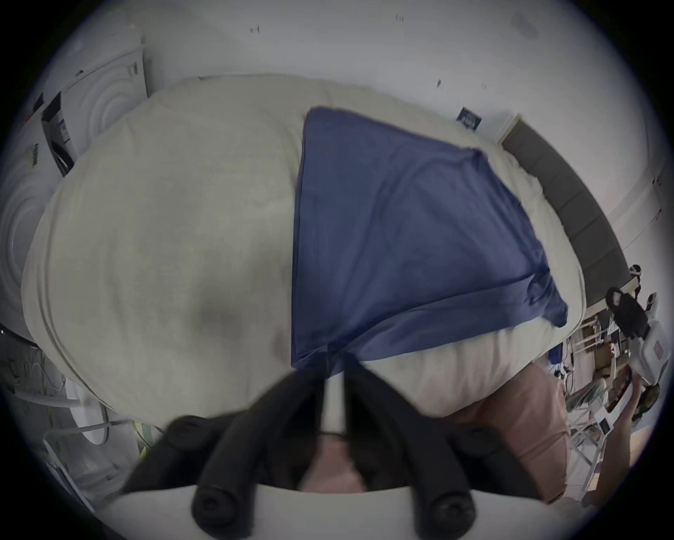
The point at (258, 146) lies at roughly 10.0 in from the camera.
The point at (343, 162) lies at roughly 10.8 in from the camera.
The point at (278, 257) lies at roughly 7.4 in from the camera.
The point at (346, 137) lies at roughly 12.4 in from the camera.
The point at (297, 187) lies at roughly 9.1 in from the camera.
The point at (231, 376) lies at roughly 5.4 in from the camera.
